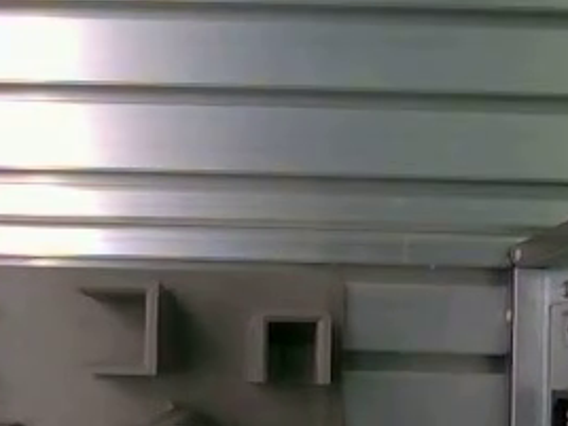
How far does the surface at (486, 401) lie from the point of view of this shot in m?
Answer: 0.376 meters
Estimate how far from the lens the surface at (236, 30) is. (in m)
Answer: 0.403 meters
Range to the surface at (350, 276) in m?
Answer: 0.384 meters
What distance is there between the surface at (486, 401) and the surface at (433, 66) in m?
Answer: 0.155 meters
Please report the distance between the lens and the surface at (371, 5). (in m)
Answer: 0.407 meters
